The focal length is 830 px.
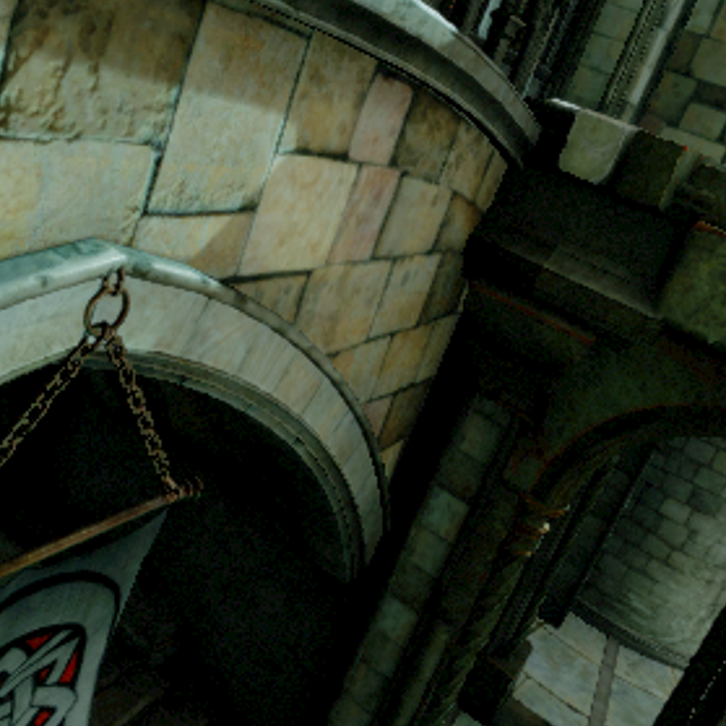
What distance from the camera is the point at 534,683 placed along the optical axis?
13508mm

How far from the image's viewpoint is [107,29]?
273cm

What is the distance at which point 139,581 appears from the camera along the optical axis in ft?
32.1

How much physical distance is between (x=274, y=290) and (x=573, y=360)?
2.75 metres

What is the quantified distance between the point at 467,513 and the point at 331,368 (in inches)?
105

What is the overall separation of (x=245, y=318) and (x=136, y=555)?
1331 mm

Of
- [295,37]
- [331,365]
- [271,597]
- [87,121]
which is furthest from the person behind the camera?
[271,597]

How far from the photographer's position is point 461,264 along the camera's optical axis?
22.4 ft

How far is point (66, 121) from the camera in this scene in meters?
2.78

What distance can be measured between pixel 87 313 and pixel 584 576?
43.4 ft

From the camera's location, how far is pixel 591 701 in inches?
536

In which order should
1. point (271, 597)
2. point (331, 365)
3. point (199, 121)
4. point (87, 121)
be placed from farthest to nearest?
point (271, 597), point (331, 365), point (199, 121), point (87, 121)

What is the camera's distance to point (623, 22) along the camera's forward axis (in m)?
9.58

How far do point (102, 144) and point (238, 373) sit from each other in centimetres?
164

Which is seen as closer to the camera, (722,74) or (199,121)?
(199,121)

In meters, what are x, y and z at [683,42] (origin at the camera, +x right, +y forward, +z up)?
(5.13, 13.20, 5.18)

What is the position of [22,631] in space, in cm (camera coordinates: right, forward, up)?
(-153, 378, -119)

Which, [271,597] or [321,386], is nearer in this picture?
[321,386]

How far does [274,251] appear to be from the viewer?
430cm

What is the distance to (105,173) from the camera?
3.04m

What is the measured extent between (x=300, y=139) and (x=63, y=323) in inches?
61.0

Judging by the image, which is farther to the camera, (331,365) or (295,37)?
(331,365)

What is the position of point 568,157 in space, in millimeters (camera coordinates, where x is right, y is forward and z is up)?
(1503, 6059, 1524)
